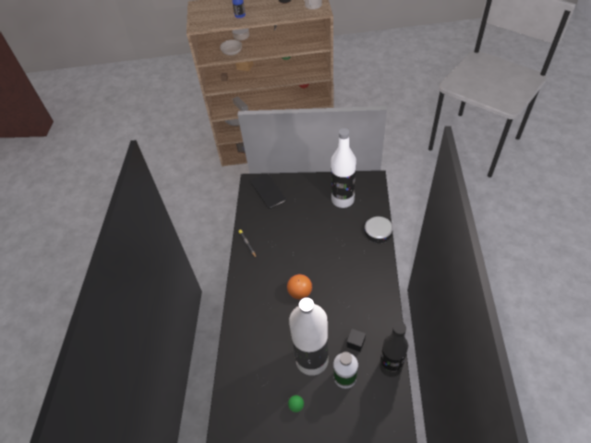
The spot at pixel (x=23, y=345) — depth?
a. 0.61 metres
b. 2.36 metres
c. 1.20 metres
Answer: b
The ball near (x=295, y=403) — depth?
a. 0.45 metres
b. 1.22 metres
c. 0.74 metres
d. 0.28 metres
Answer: b
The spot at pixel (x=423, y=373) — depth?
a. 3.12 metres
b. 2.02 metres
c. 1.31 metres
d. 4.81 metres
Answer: b
